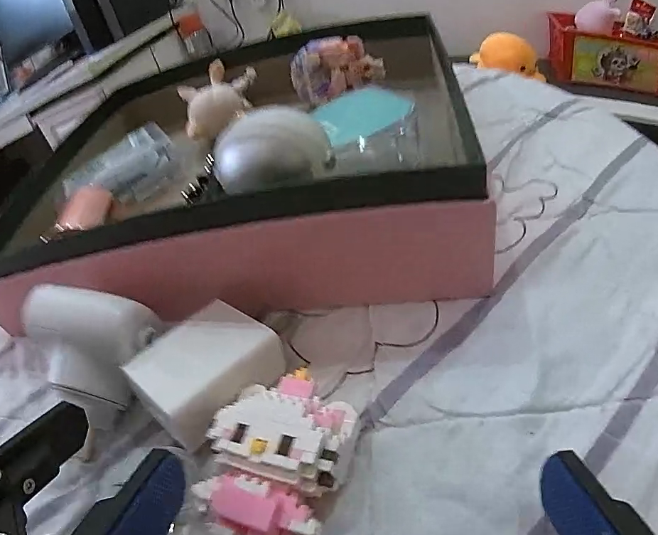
Relative to the camera, the spot at (410, 400) sits at a depth of 14.0 cm.
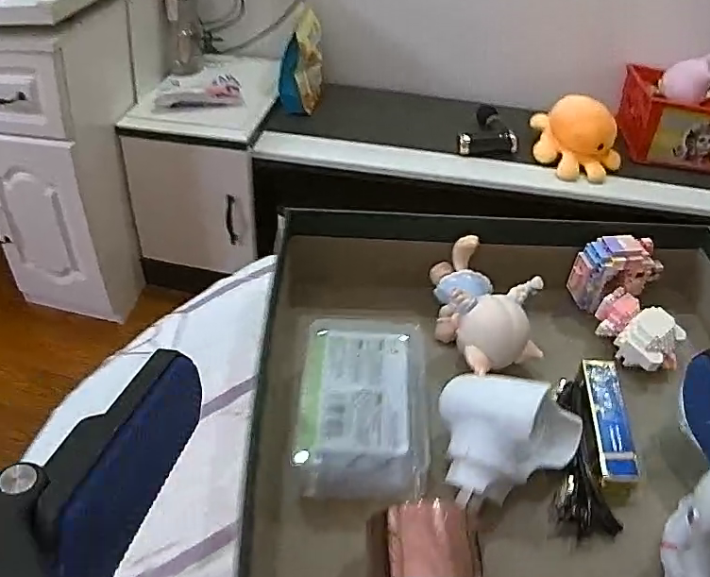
Relative to the camera, the spot at (336, 204) sits at a depth of 115.5 cm.
